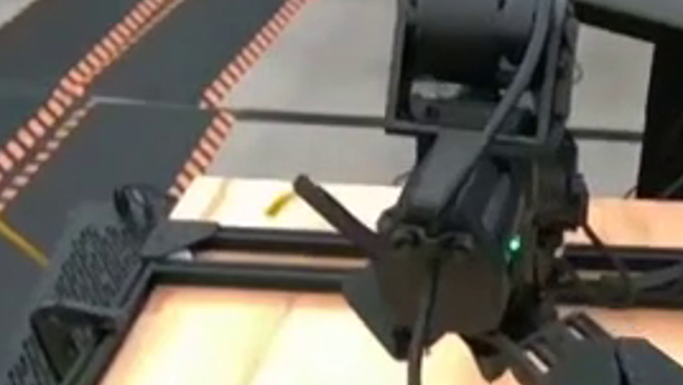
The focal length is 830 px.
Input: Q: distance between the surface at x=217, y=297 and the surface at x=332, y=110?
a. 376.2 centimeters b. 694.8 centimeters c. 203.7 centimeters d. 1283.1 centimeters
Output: c. 203.7 centimeters
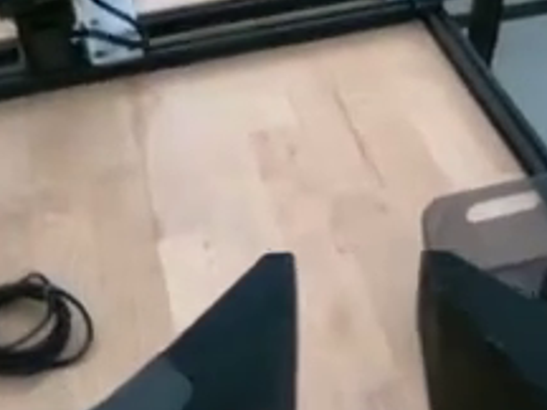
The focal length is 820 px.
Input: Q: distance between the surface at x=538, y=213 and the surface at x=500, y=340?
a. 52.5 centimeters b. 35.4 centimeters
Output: a. 52.5 centimeters
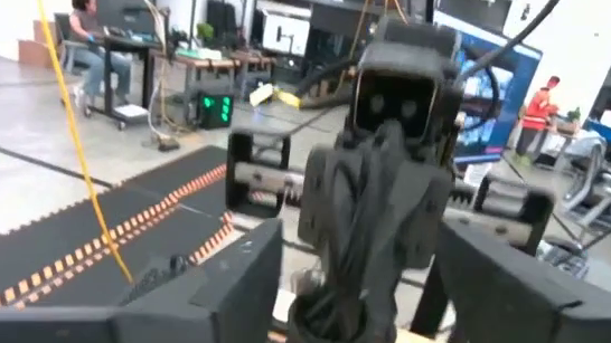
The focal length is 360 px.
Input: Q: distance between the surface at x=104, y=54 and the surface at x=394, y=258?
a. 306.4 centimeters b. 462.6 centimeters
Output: b. 462.6 centimeters
